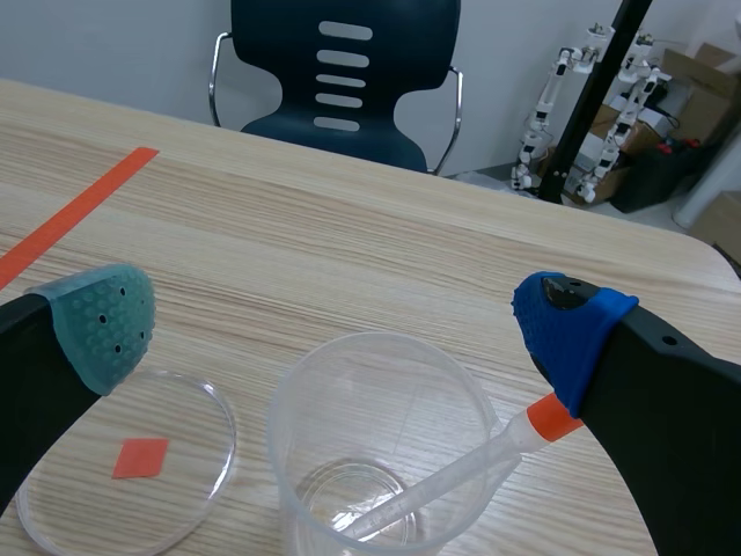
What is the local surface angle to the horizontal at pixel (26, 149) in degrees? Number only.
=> 0
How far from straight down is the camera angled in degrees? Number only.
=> 46
